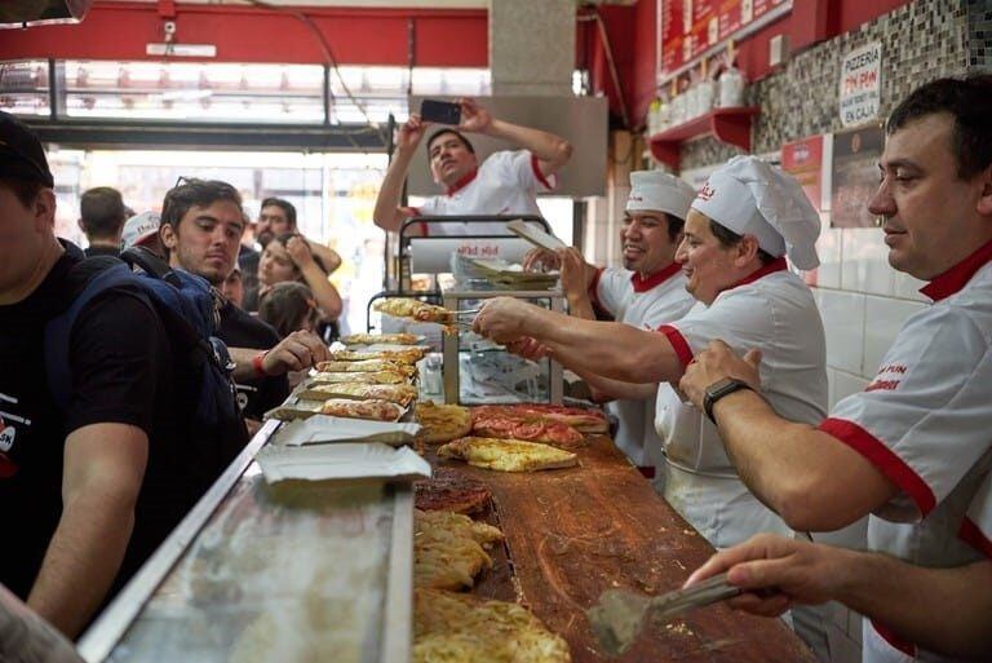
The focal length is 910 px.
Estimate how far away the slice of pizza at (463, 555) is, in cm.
185.8
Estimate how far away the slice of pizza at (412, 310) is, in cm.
321.9
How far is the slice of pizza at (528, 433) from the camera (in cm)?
290.4
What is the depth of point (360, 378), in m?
2.400
